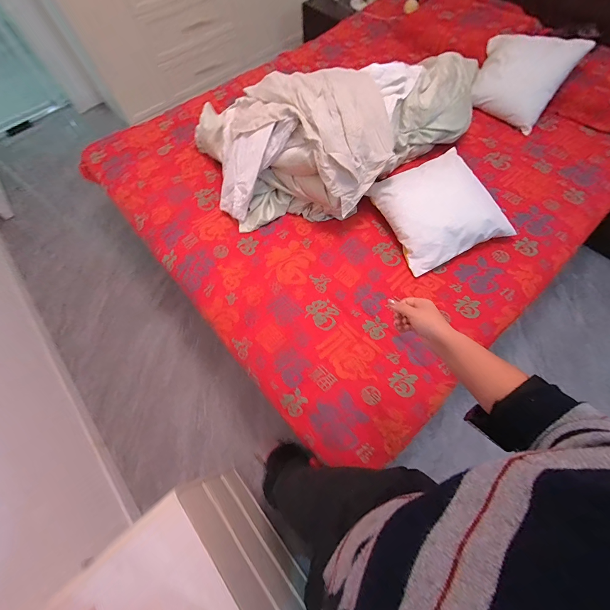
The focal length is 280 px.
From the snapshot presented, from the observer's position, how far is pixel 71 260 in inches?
68.51

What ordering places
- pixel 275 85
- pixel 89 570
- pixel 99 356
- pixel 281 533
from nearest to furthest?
pixel 89 570, pixel 275 85, pixel 281 533, pixel 99 356

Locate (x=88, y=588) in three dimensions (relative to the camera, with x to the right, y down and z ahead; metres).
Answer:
(-0.493, 0.644, 0.637)

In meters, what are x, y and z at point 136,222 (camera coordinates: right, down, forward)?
(-0.718, -0.350, 1.192)

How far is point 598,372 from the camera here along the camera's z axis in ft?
4.703

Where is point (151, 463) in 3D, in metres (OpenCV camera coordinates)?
(-0.710, 0.731, 1.294)

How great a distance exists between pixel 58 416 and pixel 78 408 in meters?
0.103

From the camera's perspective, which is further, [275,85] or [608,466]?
[275,85]

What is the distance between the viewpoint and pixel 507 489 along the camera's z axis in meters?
0.215

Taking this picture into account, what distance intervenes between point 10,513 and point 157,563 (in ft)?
1.801

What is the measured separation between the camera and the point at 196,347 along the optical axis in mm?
1518

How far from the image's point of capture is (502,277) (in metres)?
1.000

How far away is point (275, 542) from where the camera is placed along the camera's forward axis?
40.91 inches

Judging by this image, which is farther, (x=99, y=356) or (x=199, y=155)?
(x=99, y=356)

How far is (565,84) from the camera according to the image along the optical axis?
133.0 centimetres

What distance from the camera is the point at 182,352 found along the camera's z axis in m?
1.513

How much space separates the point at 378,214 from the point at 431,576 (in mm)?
1083

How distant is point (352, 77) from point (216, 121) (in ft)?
1.864

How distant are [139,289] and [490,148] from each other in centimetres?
197.8

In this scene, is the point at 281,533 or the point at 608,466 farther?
the point at 281,533

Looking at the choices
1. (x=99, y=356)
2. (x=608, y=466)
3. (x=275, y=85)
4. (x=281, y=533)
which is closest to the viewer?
(x=608, y=466)

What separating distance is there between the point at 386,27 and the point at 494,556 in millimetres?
2662

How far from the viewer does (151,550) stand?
66.7cm
